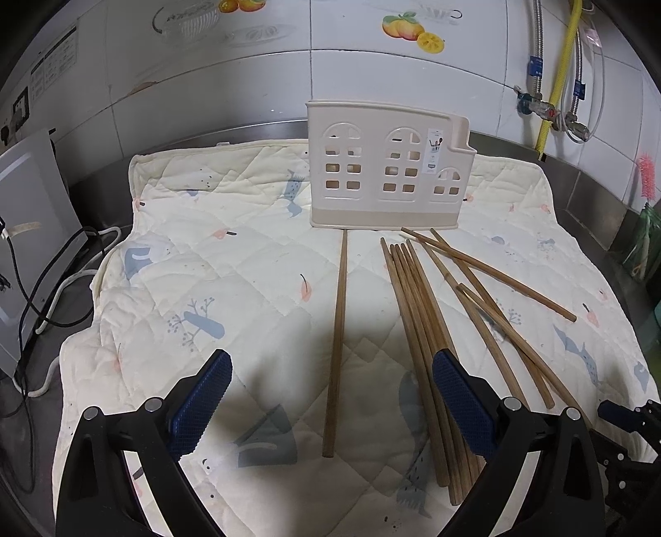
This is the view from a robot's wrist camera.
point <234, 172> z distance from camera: 30 centimetres
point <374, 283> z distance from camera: 23 centimetres
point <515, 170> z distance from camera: 34 centimetres
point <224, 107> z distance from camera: 28 centimetres
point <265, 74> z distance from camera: 26 centimetres
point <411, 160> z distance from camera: 23 centimetres
